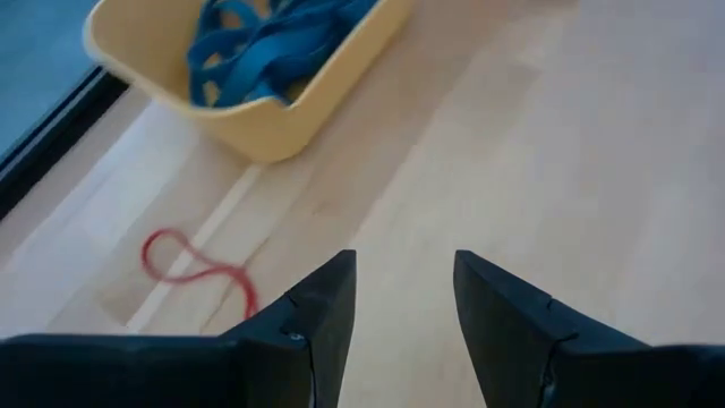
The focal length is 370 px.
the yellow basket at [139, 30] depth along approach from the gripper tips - 0.166m
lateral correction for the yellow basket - left
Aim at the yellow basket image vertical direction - up
